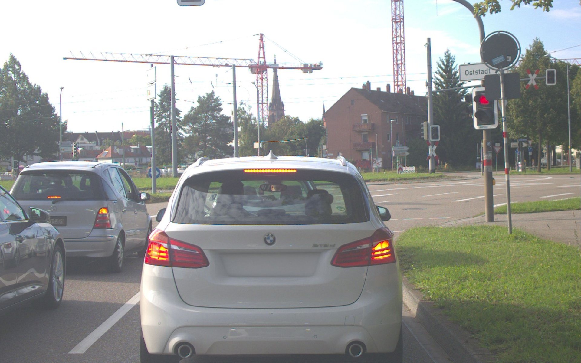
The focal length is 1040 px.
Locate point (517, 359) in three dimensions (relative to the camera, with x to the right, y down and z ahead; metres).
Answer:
(1.58, 1.24, 7.16)

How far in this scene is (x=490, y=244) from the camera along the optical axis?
53.8 ft

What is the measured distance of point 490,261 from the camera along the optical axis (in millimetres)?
13570

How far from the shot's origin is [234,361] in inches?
254

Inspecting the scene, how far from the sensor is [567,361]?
22.7ft

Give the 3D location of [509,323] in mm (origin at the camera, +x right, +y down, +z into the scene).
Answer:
(1833, 1200, 8611)

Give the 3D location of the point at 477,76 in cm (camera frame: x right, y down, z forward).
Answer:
(446, -236, 2443)

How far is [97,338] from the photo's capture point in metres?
9.09

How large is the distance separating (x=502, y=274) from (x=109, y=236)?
17.3ft

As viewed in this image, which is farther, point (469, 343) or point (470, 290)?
point (470, 290)

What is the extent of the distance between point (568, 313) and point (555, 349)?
1.44 m

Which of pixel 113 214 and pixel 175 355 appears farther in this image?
pixel 113 214

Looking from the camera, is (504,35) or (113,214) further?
(504,35)

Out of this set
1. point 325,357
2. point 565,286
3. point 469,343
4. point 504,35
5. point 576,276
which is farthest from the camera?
point 504,35

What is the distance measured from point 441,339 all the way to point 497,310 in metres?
0.63

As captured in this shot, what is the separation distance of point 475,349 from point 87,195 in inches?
300

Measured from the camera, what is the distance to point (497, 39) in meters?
17.8

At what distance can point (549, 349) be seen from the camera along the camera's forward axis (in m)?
7.21

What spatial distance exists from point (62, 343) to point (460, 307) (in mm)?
3636

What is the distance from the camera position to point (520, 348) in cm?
754

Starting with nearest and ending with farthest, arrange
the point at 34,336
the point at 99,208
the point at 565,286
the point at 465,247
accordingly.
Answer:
the point at 34,336 → the point at 565,286 → the point at 99,208 → the point at 465,247

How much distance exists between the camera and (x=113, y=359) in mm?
8127

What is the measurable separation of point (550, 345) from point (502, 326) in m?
1.06
